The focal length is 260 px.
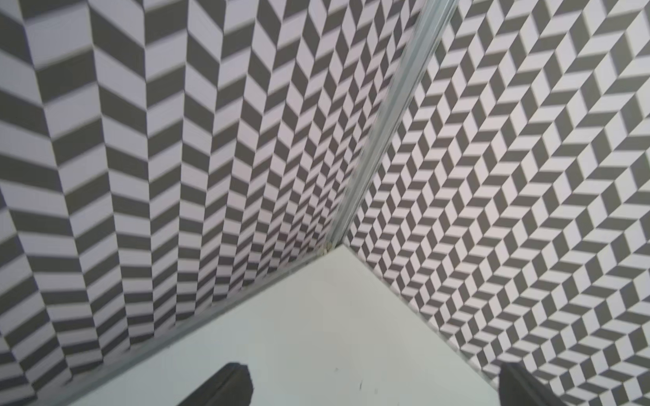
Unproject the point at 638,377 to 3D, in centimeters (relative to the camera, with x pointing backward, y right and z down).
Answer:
(-36.3, 48.5, 25.3)

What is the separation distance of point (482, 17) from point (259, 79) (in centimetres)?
31.8

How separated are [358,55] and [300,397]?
42.4 centimetres

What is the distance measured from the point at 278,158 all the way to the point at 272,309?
0.739 feet

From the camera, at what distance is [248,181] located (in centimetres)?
34.7

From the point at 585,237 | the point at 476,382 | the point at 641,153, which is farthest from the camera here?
the point at 476,382

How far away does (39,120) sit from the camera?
0.18m

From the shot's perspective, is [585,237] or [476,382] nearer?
[585,237]

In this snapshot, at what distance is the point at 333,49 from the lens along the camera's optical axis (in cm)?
31.2

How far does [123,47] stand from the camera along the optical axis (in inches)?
7.24

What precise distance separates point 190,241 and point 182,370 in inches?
5.73

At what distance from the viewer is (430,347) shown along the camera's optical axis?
0.49 meters

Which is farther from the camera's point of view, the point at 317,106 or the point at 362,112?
the point at 362,112

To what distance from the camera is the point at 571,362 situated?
0.41 meters

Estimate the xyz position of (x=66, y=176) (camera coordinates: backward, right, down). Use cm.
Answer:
(-20.5, -18.4, -1.8)

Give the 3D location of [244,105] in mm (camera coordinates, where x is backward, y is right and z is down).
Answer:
(-274, -79, -92)

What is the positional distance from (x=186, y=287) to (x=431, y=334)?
0.45 m

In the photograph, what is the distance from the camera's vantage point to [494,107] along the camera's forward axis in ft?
1.21

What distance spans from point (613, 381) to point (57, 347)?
75.5 cm

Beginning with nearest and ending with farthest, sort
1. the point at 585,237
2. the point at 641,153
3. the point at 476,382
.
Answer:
the point at 641,153 < the point at 585,237 < the point at 476,382

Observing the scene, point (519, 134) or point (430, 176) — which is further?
point (430, 176)

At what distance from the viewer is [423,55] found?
407 millimetres

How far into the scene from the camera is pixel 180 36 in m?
0.20
